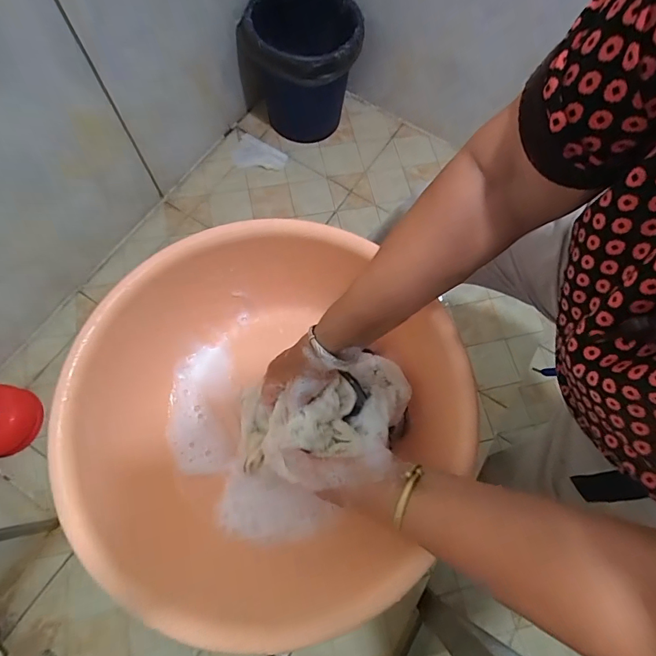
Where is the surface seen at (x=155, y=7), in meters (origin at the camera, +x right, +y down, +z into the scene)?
(-0.351, -0.652, 0.834)

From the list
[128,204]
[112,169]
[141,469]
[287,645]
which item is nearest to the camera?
[287,645]

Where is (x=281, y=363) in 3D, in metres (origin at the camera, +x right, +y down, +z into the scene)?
(-0.045, 0.034, 0.409)

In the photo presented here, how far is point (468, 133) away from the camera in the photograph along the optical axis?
122.0 centimetres

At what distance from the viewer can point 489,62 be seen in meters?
1.049

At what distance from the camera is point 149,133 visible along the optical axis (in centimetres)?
92.9

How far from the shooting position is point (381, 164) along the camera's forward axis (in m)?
1.184

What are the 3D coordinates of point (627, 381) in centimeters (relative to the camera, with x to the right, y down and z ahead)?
(17.1, 3.0, 23.2)

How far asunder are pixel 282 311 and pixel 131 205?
2.398ft

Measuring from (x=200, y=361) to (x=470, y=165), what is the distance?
0.387 m

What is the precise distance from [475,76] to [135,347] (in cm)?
110.9

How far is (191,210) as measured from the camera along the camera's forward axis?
1134mm

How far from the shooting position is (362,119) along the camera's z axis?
1.272 m

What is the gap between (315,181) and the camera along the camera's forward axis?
116.1 centimetres

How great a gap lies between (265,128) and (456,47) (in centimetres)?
55.8

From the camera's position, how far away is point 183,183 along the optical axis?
3.645ft

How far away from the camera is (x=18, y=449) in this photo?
0.865 metres

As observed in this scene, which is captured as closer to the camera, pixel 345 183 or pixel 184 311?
pixel 184 311

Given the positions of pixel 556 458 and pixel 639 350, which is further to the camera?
pixel 556 458

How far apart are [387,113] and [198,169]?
60.4cm

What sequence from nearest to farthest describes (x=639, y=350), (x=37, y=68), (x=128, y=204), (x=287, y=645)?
(x=639, y=350), (x=287, y=645), (x=37, y=68), (x=128, y=204)

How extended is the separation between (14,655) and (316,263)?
0.873m

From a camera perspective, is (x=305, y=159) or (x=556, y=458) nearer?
(x=556, y=458)
